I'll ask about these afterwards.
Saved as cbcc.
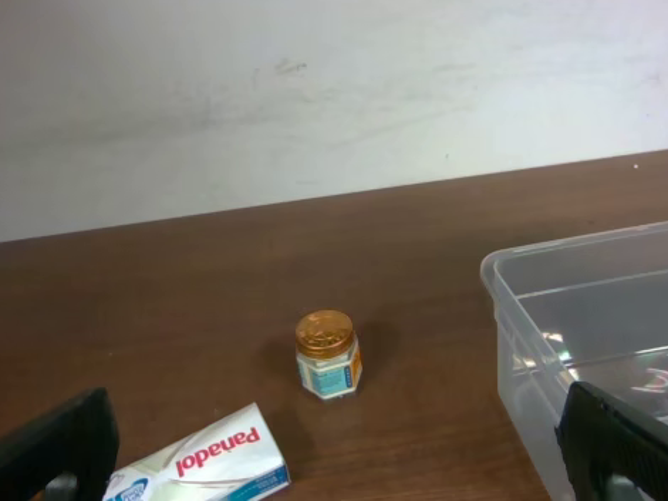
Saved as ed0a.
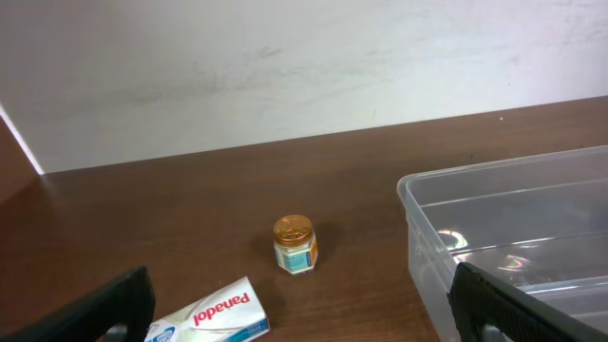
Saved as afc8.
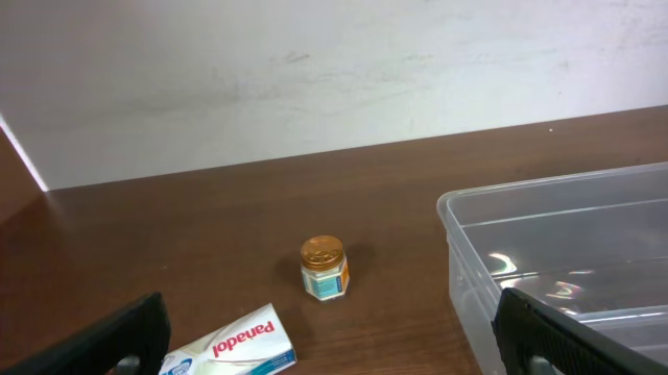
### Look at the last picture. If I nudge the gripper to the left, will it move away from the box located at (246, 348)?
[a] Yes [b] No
b

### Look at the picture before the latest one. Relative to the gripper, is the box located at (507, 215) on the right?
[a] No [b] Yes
b

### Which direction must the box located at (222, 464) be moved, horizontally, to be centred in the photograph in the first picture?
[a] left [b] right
b

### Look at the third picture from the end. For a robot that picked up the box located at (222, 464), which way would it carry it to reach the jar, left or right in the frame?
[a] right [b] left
a

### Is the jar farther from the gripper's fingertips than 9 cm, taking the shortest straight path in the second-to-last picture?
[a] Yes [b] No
a

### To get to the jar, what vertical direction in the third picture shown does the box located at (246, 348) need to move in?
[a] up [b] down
a

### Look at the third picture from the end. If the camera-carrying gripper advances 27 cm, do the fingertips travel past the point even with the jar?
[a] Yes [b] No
a

